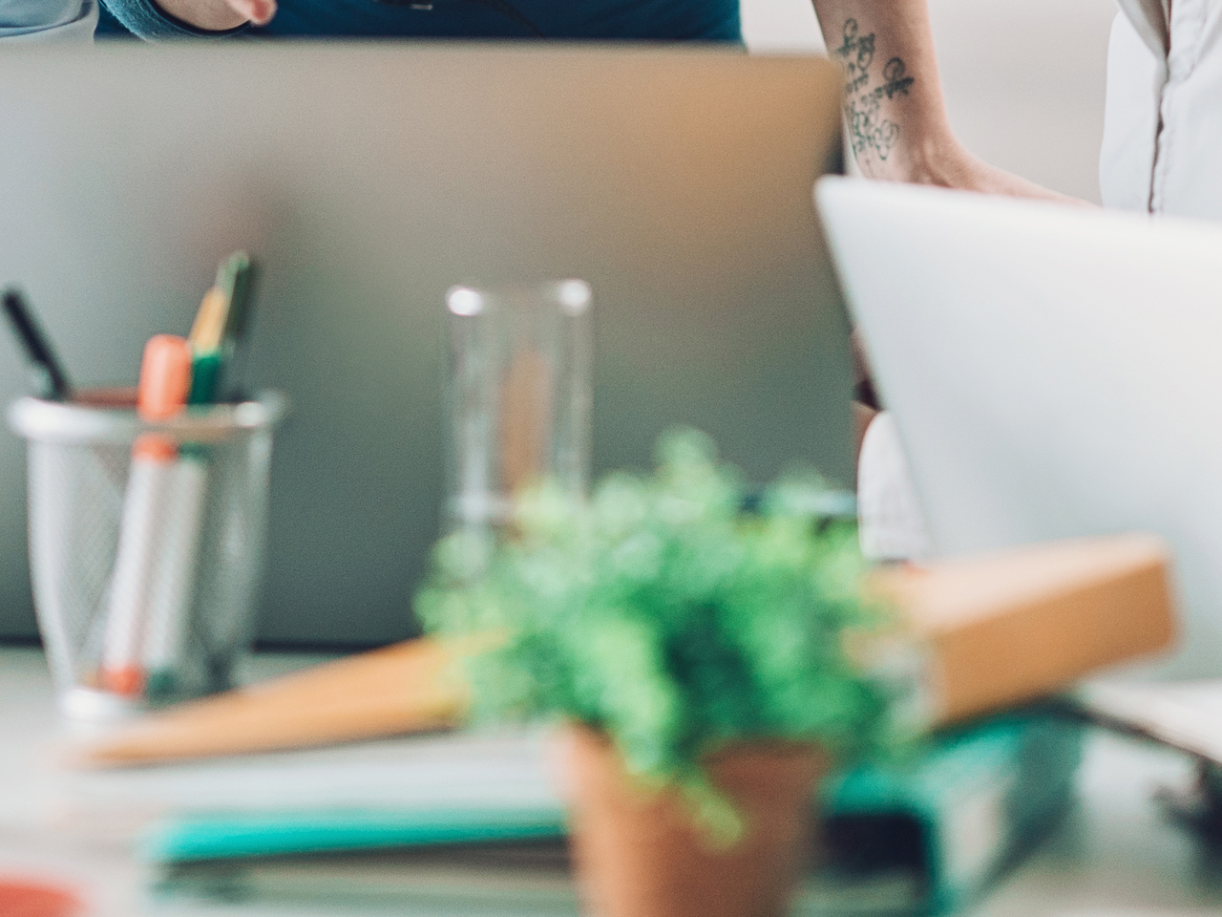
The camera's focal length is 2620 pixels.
Q: How much distance separates the camera from the silver laptop near (377, 266)? A rough figure will do. Tell me briefly.
A: Estimated at 105 centimeters.
Q: Quick one: depth of pixel (796, 114)? A rough figure will do. Tell me briefly.
A: 103 centimeters or so.
Q: Estimate depth: the orange marker near (146, 522). A rough figure will do. Tell me briefly.
A: Its depth is about 92 centimeters.
Q: Say the depth of pixel (294, 223). A rough figure will do. Tell me briefly.
A: Looks like 104 centimeters.
Q: distance camera pixel (756, 244)
A rough figure will do. Tell me briefly.
A: The depth is 105 centimeters.
Q: How far does pixel (168, 494) lie from the point of view of this shot? A rough figure will do. Tell me briefly.
A: I'd estimate 91 centimeters.
